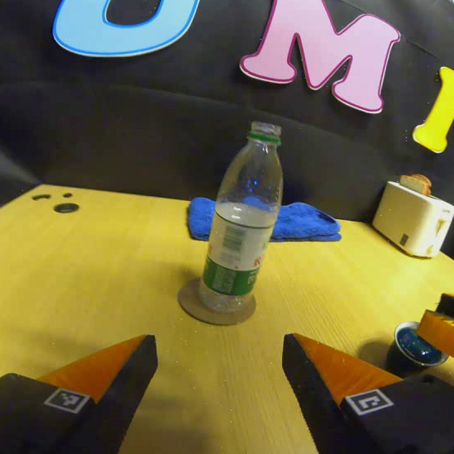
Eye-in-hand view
the bottle physical width (cm) ... 5.9
sensor-to-bottle distance (cm) ... 23.4
the blue towel located at x=304, y=224 distance from the bottle located at x=250, y=191 (cm) ... 38.1
